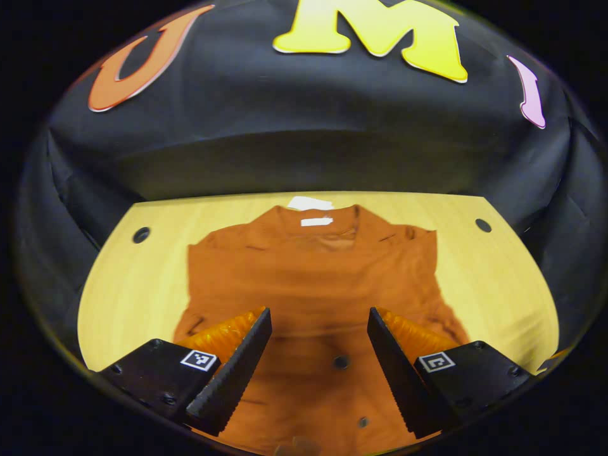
Q1. Looking at this photo, what's the depth of the spot at (185, 170)? I need it in inches.
A1. 12.7 inches.

Q2. The spot at (277, 356) is how far from the camera? I need it in inches.
A2. 7.8 inches.

Q3. If I'm looking through this camera, how far away is the spot at (386, 93)? I need it in inches.
A3. 8.7 inches.

Q4. Depth to the spot at (354, 255), please. I need it in inches.
A4. 12.0 inches.

Q5. How far away does the spot at (405, 281) sit from the point where this was shot? I need it in inches.
A5. 10.3 inches.

